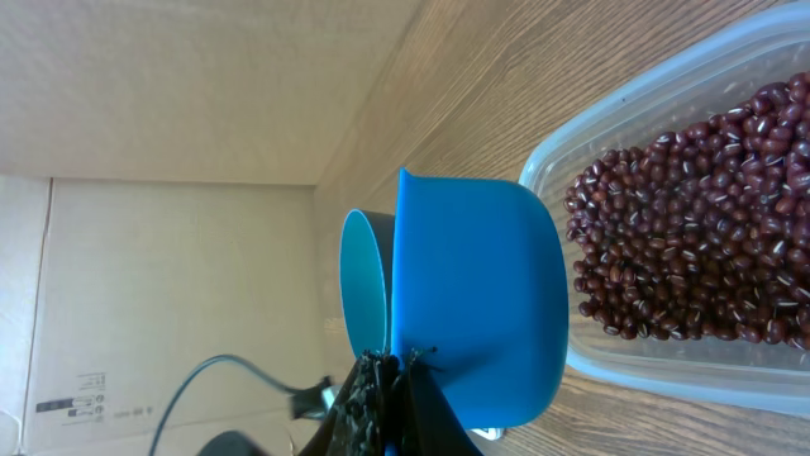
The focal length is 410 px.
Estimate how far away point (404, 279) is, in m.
0.100
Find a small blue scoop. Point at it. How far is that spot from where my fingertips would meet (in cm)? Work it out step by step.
Where the fingertips would meet: pixel (400, 376), depth ≈ 9.5 cm
Small blue scoop: pixel (479, 295), depth ≈ 10.0 cm
Forward = object depth − fingertip depth = 10.0 − 9.5 = 0.5 cm
Right of the fingertips ≈ 1.9 cm
Down from the fingertips ≈ -1.8 cm
Straight-line distance = √(forward² + right² + down²) = √(0.5² + 1.9² + (-1.8)²) = 2.7 cm
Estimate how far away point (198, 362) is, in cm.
100.2
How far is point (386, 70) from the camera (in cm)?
61.4
